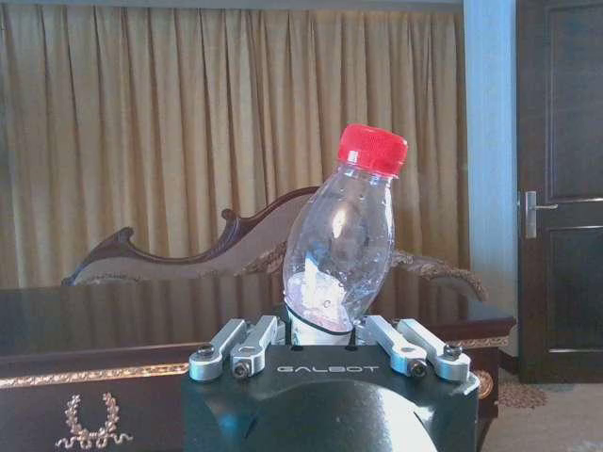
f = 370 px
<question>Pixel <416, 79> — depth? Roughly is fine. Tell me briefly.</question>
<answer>Maybe 2.7 meters.</answer>
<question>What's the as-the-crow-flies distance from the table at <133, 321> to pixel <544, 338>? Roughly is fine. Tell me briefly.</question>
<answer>Looks like 2.1 meters.</answer>
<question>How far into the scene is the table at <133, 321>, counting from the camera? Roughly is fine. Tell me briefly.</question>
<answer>Looks like 0.6 meters.</answer>
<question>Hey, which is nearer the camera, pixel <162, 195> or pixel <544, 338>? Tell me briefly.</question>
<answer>I'd say pixel <544, 338>.</answer>
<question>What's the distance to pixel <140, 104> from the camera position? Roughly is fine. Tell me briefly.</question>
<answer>It's 2.5 meters away.</answer>
